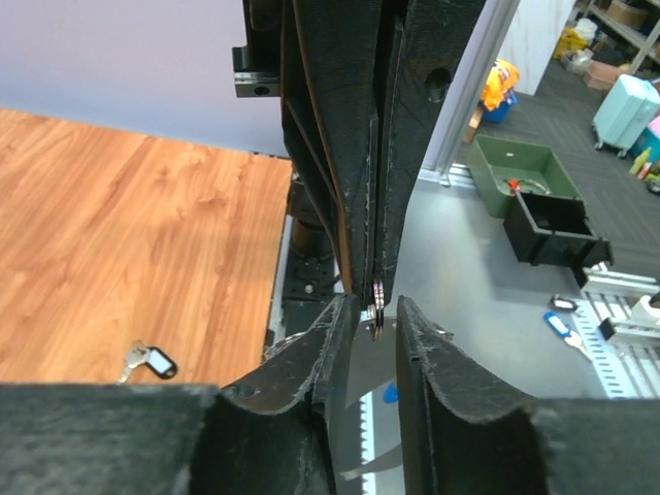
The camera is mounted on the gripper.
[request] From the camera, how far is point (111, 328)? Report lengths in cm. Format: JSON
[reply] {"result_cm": 53.6}
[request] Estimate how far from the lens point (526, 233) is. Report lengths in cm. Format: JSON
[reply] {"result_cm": 72.7}
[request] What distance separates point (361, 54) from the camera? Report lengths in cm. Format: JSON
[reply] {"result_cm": 11.3}
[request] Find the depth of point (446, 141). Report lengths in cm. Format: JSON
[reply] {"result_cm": 87.6}
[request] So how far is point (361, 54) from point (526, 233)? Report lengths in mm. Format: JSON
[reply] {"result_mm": 695}
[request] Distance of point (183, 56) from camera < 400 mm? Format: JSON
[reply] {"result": false}
